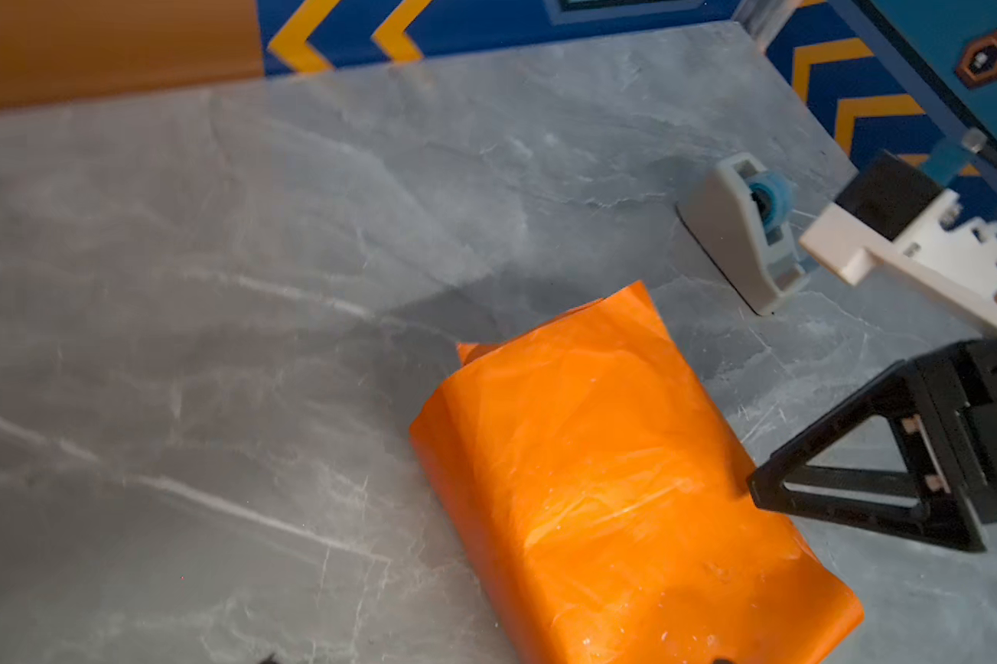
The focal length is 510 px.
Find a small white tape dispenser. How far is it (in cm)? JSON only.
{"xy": [749, 227], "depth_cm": 40.2}
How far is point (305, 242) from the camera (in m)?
0.329
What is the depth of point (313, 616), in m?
0.252
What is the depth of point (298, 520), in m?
0.267
